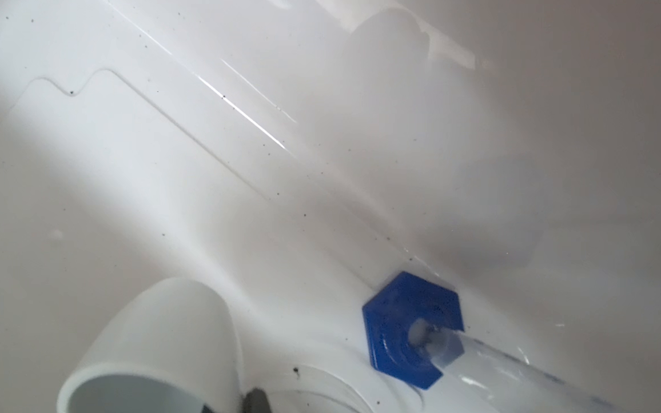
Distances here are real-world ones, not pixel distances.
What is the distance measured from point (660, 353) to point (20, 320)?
26.8 centimetres

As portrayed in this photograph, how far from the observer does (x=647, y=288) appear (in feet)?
0.650

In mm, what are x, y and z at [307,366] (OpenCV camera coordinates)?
(-11, 62, 164)

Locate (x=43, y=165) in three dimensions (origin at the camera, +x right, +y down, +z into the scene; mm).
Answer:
(-122, -16, 140)

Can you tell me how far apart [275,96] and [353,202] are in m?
0.053

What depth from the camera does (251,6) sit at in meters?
0.157

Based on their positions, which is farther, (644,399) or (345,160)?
(644,399)

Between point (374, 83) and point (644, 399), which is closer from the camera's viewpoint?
point (374, 83)

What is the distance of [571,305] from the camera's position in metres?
0.190

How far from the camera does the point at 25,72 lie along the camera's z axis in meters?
0.137

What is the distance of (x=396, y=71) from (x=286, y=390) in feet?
0.437

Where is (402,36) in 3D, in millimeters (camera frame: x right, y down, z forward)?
(28, -68, 172)

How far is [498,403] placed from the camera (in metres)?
0.182

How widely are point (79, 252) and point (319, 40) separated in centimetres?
13.3

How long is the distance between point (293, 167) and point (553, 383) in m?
0.136

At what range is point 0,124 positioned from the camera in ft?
0.445

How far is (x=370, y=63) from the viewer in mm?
168

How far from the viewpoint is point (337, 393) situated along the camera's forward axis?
166mm

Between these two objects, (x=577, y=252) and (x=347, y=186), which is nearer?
(x=347, y=186)

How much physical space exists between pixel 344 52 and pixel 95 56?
10.6 centimetres

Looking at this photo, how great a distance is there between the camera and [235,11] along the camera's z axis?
6.12 inches
